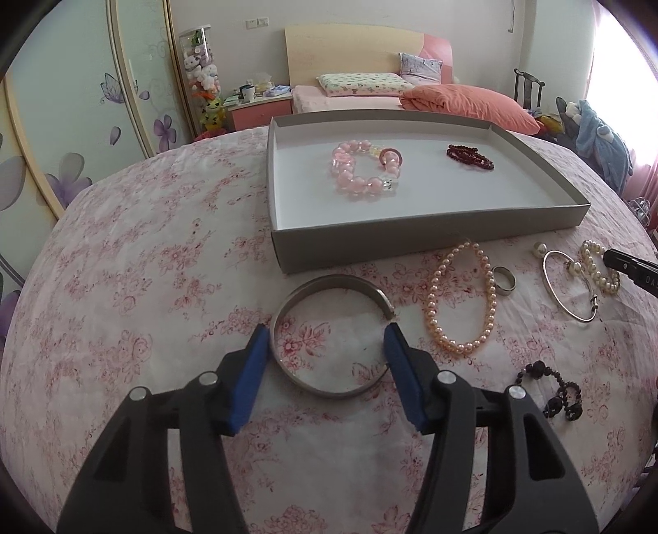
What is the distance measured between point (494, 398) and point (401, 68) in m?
2.33

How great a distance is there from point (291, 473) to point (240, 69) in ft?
7.42

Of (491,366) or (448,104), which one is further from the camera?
(448,104)

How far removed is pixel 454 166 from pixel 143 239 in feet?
1.05

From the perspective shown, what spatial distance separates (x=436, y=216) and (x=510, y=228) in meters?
0.08

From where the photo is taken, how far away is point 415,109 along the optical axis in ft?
3.88

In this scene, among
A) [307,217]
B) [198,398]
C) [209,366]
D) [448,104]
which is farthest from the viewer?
[448,104]

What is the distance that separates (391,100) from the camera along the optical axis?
1347 millimetres

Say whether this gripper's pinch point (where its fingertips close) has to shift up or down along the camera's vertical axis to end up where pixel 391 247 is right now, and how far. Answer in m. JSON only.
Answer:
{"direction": "up", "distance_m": 0.047}

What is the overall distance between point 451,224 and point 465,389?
0.337 feet

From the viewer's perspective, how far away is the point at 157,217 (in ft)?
0.66

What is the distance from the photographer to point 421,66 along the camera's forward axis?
149.3 centimetres

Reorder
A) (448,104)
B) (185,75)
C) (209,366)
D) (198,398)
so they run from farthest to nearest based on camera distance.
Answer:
(185,75) > (448,104) > (209,366) > (198,398)

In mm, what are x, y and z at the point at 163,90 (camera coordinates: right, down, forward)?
(-1132, -1228, 1132)

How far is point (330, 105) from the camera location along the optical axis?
4.179 ft

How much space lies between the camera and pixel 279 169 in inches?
9.03

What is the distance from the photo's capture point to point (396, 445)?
0.297 ft

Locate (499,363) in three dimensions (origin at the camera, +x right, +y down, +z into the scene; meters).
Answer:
(0.095, 0.053, 0.109)

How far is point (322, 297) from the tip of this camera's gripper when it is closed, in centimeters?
2.2

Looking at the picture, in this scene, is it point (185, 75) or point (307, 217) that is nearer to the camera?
point (307, 217)

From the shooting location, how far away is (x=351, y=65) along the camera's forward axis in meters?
1.54

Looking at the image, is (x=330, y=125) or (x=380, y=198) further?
(x=330, y=125)

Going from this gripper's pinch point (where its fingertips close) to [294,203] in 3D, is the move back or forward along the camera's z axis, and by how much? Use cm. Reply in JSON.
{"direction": "forward", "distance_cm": 6.2}

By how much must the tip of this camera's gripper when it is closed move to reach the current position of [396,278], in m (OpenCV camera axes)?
(0.041, -0.028, 0.018)

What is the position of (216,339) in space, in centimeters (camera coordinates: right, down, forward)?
(-6.1, 4.0, 12.6)

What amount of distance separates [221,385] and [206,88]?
2.07 metres

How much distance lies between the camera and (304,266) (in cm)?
14.8
